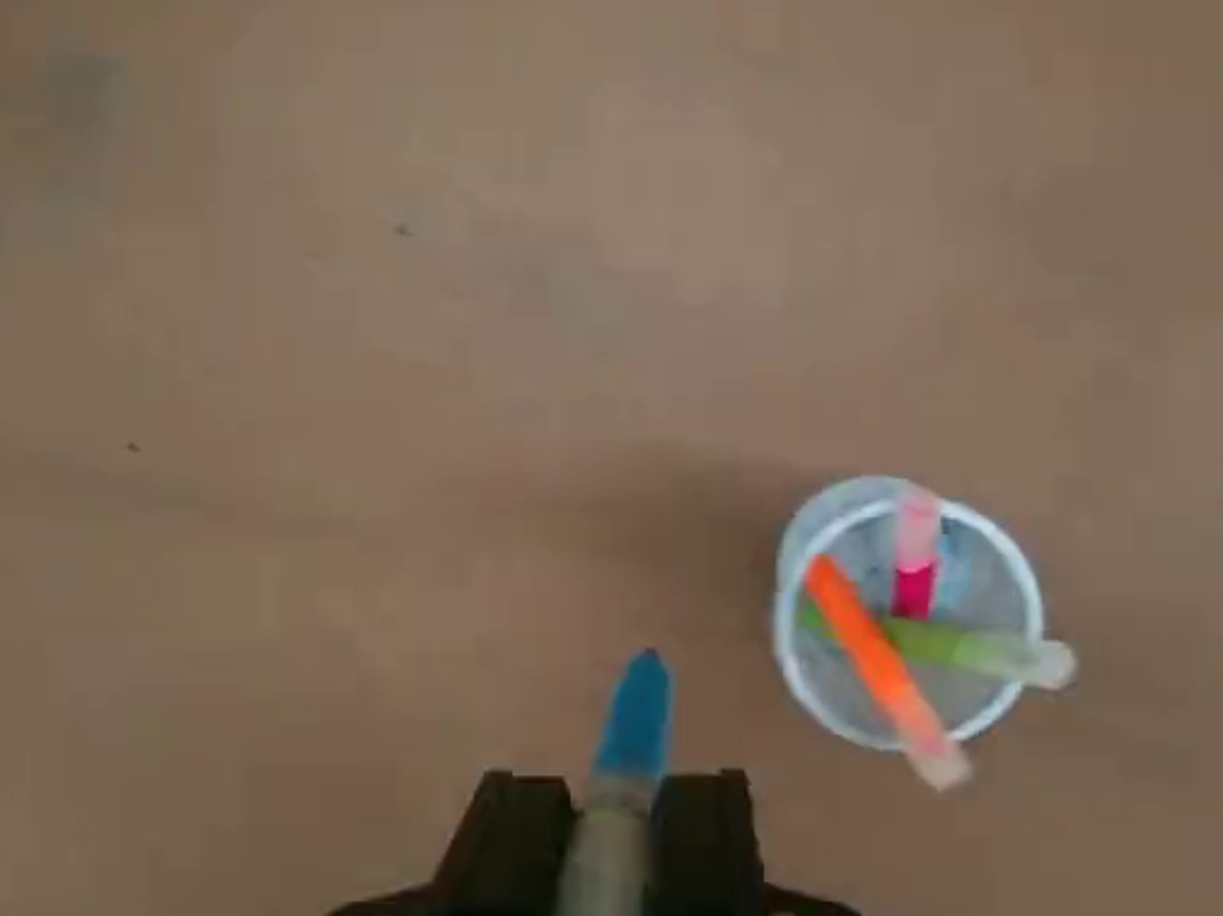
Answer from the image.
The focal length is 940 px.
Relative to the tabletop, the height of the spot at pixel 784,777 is 0 cm.
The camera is 41 cm above the tabletop.
